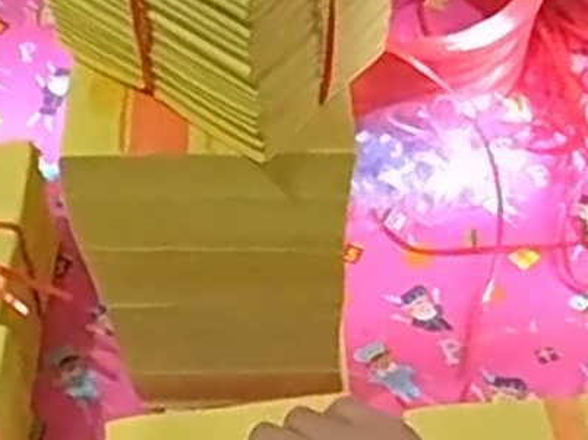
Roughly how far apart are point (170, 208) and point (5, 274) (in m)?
0.180

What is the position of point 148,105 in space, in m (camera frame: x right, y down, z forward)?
(-0.082, -0.064, 0.585)

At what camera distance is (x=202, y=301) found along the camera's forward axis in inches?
26.38

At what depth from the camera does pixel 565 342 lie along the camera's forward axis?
835 mm

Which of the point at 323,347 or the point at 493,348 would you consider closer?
the point at 323,347

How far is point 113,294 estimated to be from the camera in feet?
2.172

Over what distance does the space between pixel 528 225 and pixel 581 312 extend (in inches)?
3.68

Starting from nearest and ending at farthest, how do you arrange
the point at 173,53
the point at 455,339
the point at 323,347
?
the point at 173,53
the point at 323,347
the point at 455,339

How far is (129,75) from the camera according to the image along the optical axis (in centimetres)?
58.5

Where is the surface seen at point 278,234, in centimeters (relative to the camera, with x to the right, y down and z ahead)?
(-0.9, 0.8, 61.3)

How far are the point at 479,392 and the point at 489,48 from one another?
0.283 m

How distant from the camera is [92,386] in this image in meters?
0.795

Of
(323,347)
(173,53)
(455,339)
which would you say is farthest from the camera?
(455,339)

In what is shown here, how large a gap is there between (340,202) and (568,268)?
0.334 metres

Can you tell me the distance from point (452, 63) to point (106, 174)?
0.388m

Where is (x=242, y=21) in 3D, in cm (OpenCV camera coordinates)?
(-2.4, -9.0, 47.2)

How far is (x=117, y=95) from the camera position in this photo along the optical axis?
0.587 meters

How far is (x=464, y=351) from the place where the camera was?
2.736 ft

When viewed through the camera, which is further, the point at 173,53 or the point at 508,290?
the point at 508,290

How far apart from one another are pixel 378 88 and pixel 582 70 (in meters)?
0.229

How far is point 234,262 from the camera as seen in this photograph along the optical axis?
63.5 centimetres

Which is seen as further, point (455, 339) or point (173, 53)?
point (455, 339)

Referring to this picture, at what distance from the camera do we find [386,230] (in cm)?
88.7
